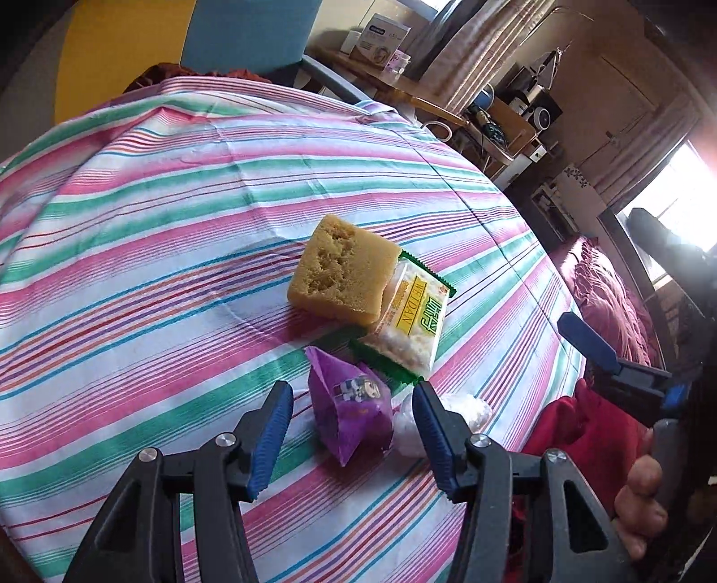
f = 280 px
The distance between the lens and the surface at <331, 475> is 0.133 m.
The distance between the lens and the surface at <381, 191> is 0.295 m.
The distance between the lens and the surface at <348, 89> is 0.520 m.
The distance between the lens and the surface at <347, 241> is 0.181 m.
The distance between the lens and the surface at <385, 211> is 0.279 m.
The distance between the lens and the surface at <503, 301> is 0.302 m.
